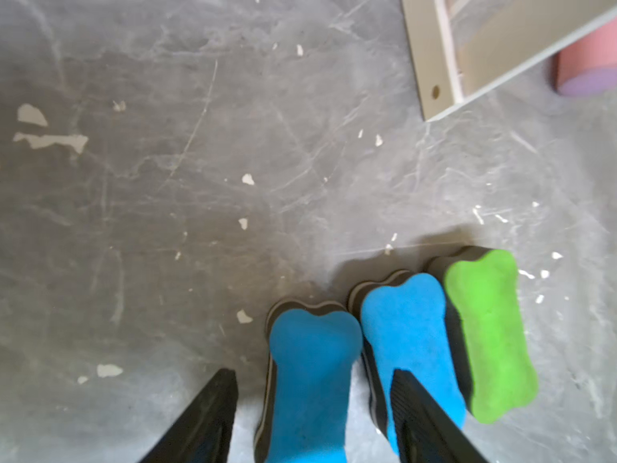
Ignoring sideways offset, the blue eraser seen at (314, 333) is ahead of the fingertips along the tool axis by 14 mm.
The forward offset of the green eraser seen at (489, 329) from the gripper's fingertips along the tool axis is 26 mm.
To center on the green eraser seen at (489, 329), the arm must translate right.
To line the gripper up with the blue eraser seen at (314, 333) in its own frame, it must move 9 mm up.
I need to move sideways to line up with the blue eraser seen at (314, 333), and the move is 2 mm right.
